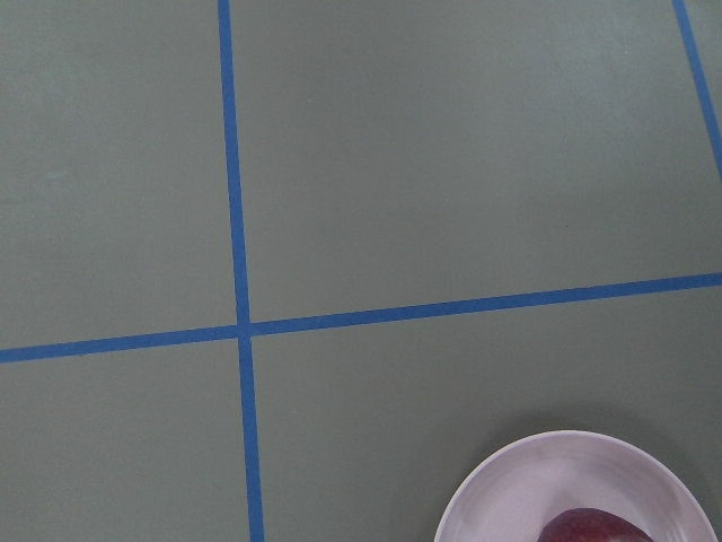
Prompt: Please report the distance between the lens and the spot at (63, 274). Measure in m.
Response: about 0.416 m

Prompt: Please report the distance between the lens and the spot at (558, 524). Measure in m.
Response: about 0.344 m

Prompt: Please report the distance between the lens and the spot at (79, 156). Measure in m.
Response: about 0.436 m

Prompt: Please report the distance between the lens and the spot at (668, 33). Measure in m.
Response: about 0.460 m

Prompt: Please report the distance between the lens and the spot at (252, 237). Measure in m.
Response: about 0.422 m

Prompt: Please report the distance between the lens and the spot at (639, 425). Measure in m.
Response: about 0.394 m

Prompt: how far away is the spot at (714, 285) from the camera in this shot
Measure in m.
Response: about 0.415 m

